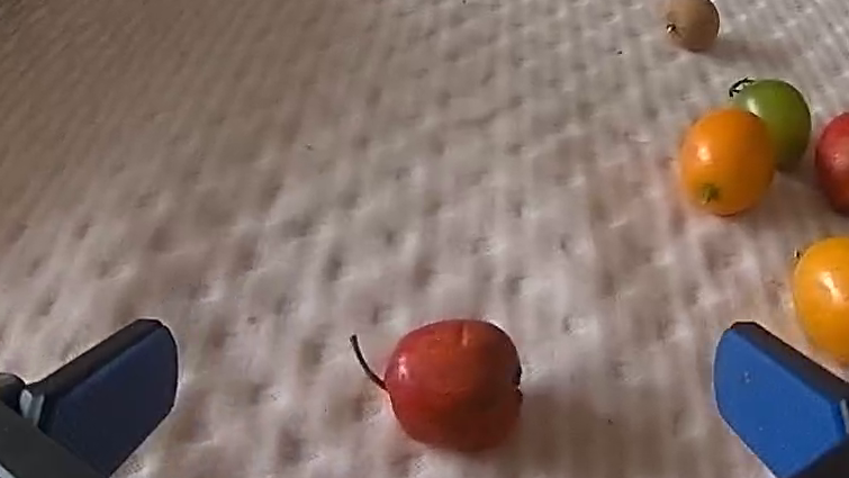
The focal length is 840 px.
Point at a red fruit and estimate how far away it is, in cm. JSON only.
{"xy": [448, 380], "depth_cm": 17.2}
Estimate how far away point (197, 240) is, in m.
0.232
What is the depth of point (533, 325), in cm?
21.4
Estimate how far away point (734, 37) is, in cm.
35.4
